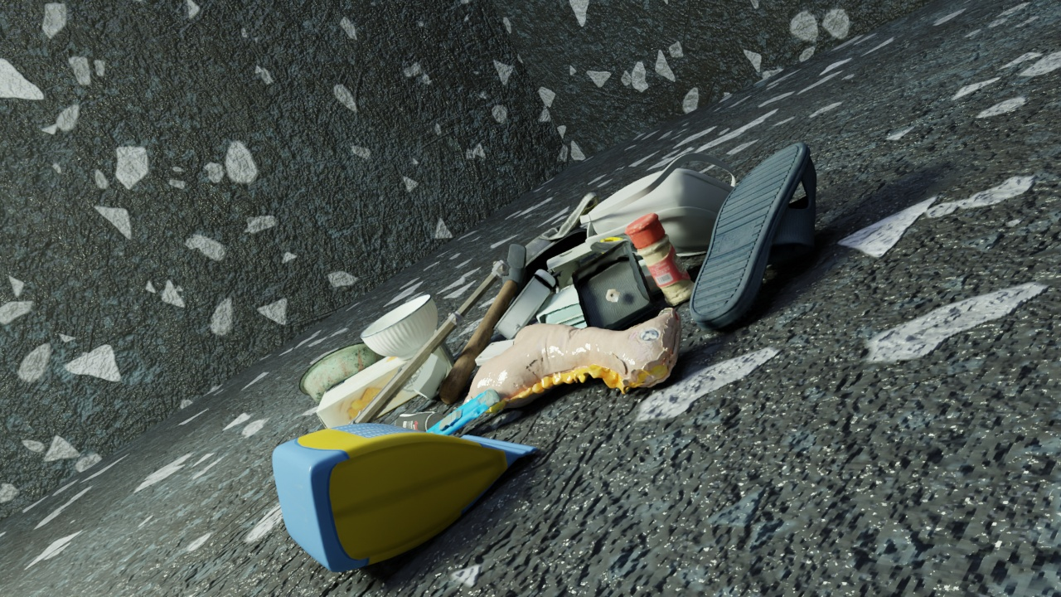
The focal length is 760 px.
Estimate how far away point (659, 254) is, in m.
0.866
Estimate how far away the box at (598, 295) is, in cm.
99.9
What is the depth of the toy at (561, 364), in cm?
78.3
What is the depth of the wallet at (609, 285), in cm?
93.5
